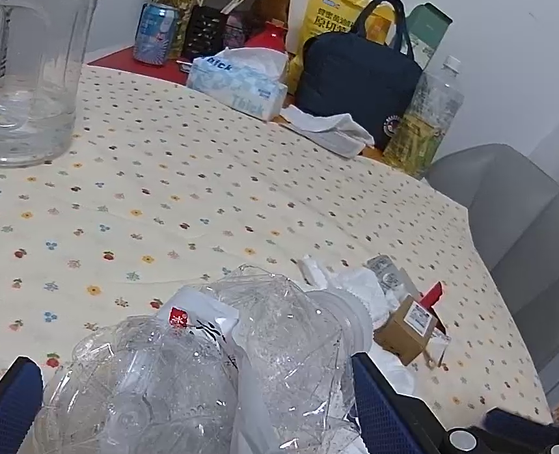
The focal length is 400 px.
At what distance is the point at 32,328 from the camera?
0.549 ft

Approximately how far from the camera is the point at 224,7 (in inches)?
30.74

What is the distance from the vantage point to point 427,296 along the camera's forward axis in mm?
331

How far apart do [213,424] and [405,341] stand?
192 mm

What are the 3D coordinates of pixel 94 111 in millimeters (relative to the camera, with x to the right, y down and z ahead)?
(-201, -133, 401)

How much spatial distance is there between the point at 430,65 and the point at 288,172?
30.38 inches

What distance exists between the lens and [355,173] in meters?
0.564

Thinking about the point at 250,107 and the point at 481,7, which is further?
the point at 481,7

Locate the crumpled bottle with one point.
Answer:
(190, 419)

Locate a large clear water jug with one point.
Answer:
(21, 49)

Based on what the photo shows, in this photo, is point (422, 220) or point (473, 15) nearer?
point (422, 220)

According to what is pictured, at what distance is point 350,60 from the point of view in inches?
26.57

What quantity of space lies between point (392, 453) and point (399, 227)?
40.9cm

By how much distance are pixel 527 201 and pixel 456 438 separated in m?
0.838

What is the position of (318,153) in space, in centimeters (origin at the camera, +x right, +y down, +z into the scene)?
(5.8, -10.4, 56.5)

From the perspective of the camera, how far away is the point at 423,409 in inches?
3.40

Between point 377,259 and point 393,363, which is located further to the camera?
point 377,259

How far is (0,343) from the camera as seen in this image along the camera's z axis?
15.1 centimetres

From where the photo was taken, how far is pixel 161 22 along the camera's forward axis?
2.000 feet
